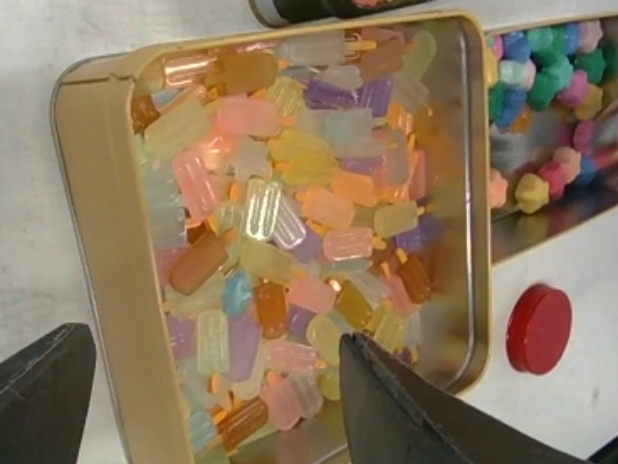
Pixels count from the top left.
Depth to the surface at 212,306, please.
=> Roughly 27.5 centimeters.
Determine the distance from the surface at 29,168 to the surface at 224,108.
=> Roughly 8.1 centimeters.
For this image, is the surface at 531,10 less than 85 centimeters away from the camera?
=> Yes.
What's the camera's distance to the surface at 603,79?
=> Roughly 46.9 centimeters.
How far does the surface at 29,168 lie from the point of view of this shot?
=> Roughly 23.0 centimeters.
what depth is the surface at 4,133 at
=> Roughly 22.2 centimeters.
